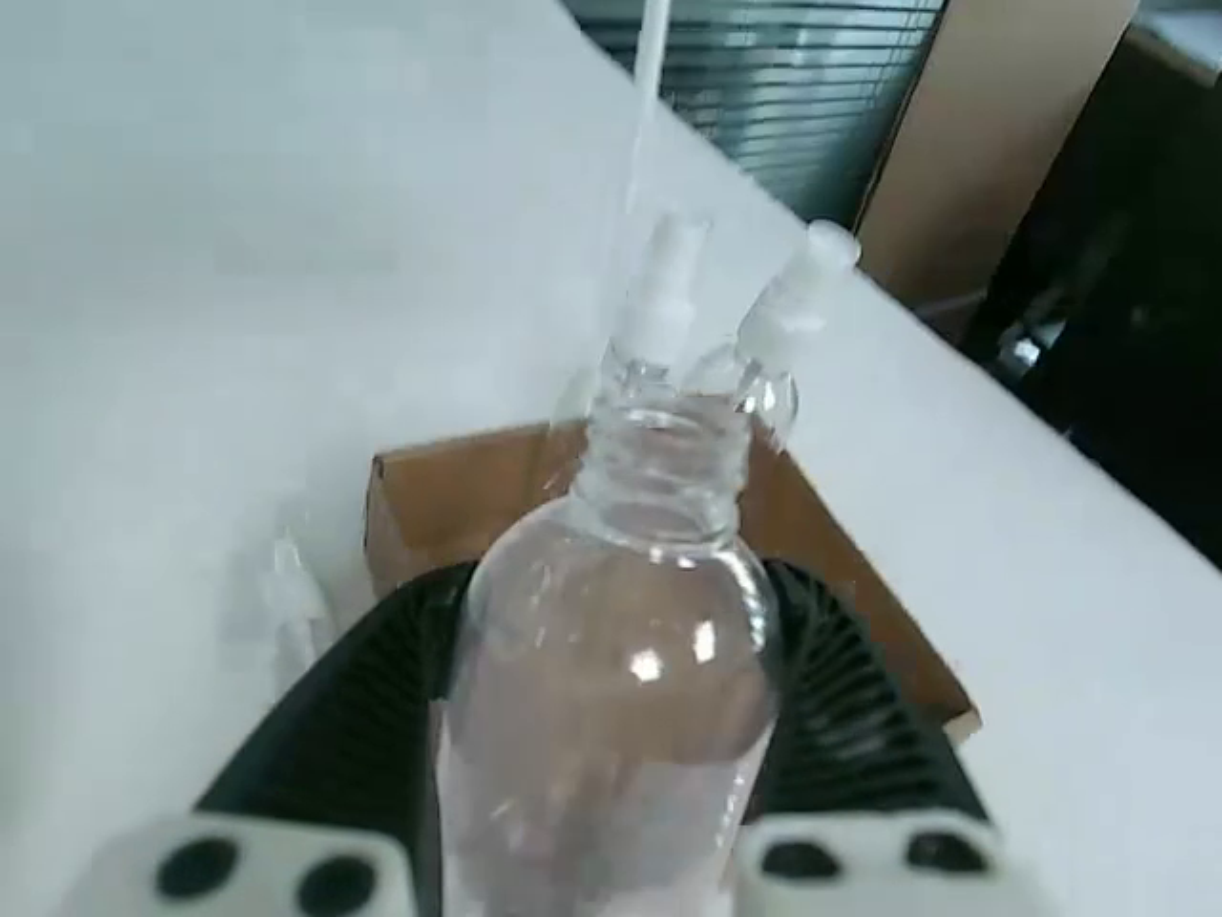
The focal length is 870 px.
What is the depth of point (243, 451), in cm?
35.4
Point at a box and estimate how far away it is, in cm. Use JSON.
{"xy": [443, 497], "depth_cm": 31.1}
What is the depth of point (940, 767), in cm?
8.5
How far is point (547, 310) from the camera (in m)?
0.462
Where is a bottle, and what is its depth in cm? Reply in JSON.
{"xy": [608, 721], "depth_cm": 10.9}
